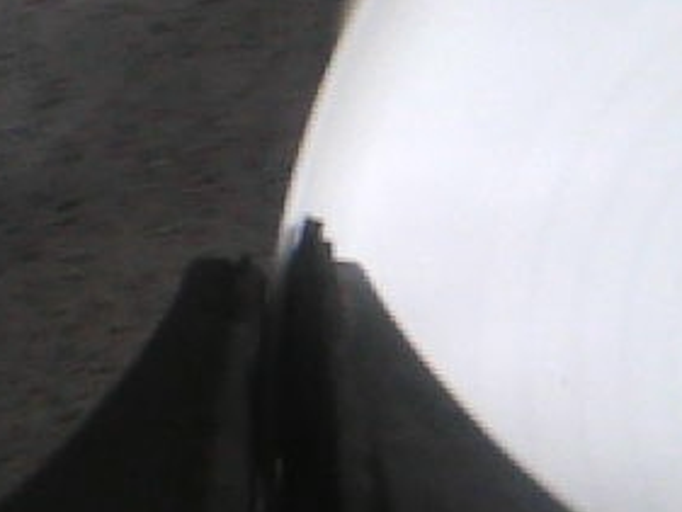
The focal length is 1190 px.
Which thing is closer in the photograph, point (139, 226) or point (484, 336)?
point (484, 336)

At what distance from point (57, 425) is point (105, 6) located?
95 mm

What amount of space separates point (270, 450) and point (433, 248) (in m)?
0.059

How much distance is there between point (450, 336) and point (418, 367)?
6.4cm

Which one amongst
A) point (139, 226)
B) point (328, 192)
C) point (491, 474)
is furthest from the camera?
point (139, 226)

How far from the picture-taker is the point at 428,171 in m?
0.161

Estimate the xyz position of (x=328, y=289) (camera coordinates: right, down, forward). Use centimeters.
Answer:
(-0.1, 0.3, 11.0)

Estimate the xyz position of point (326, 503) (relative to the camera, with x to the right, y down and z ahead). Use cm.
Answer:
(-0.1, 1.7, 8.7)

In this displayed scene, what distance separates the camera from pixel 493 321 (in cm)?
16.5

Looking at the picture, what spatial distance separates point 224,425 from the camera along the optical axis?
89mm

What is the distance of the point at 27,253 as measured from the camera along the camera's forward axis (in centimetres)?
25.2

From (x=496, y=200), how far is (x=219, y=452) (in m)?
0.087

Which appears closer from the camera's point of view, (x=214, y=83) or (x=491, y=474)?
(x=491, y=474)

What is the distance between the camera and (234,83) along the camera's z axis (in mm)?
282

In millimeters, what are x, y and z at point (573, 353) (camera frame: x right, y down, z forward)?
(32, 13, 169)

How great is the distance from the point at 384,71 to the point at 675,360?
59 millimetres

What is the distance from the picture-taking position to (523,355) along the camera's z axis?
16.7 cm

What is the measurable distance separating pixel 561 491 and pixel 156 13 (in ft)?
0.519

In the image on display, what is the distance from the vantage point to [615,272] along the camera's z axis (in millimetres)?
171

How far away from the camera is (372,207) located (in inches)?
6.21

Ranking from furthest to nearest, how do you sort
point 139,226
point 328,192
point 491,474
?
point 139,226
point 328,192
point 491,474

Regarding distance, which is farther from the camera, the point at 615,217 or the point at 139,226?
the point at 139,226

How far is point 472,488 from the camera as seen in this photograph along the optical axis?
3.21 inches
